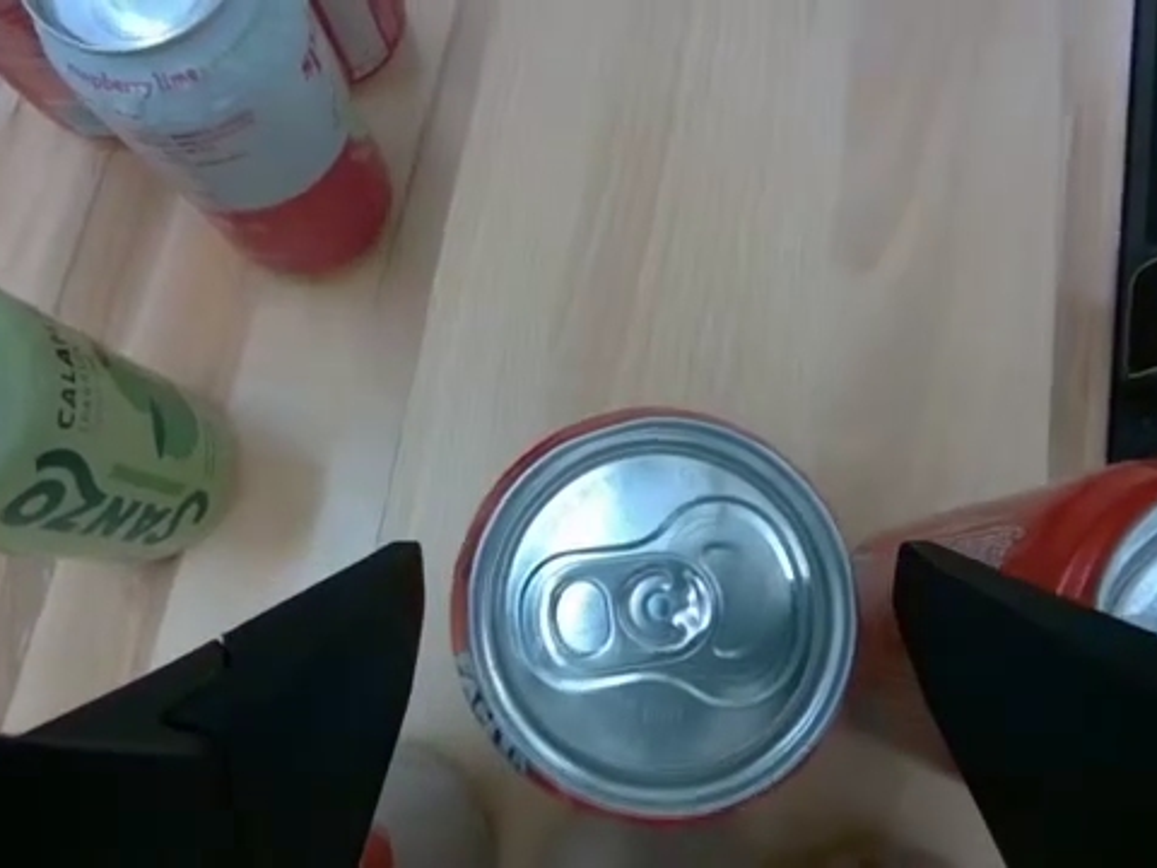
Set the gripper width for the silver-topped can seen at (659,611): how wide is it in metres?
It measures about 0.053m.

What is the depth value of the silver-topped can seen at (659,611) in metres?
Roughly 0.104m.

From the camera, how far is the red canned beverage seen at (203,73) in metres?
It's about 0.196m away.

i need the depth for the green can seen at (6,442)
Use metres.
Maybe 0.173m.

